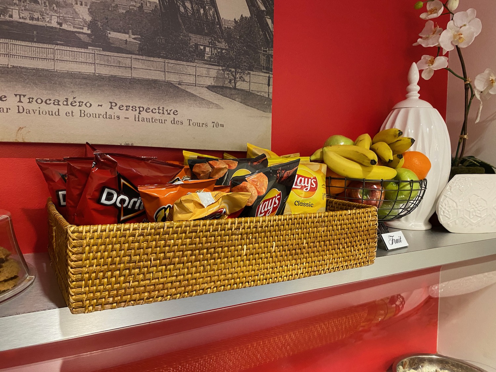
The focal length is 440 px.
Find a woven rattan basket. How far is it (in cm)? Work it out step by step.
Location: (203, 253)
Endpoints: (54, 268), (374, 236)
Apparent size = sqrt((374 - 54)^2 + (268 - 236)^2) = 322 px
True size ≈ 46.8 cm
Distance = focal length * true size / apparent size = 440 * 46.8 / 322 = 64.0 cm
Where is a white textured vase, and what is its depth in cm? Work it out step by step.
Location: (424, 143)
Endpoints: (413, 63), (428, 228)
Apparent size = sqrt((428 - 413)^2 + (228 - 63)^2) = 166 px
True size ≈ 42.0 cm
Distance = focal length * true size / apparent size = 440 * 42.0 / 166 = 111.3 cm
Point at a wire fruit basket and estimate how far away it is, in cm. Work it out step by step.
Location: (379, 195)
Endpoints: (326, 188), (420, 200)
Apparent size = sqrt((420 - 326)^2 + (200 - 188)^2) = 95 px
True size ≈ 20.7 cm
Distance = focal length * true size / apparent size = 440 * 20.7 / 95 = 95.9 cm
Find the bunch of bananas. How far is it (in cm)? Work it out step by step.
Location: (367, 155)
Endpoints: (312, 160), (413, 143)
Apparent size = sqrt((413 - 312)^2 + (160 - 143)^2) = 102 px
True size ≈ 22.5 cm
Distance = focal length * true size / apparent size = 440 * 22.5 / 102 = 97.1 cm
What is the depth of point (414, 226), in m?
1.114
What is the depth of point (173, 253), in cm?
62.2
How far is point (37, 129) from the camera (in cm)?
82.3
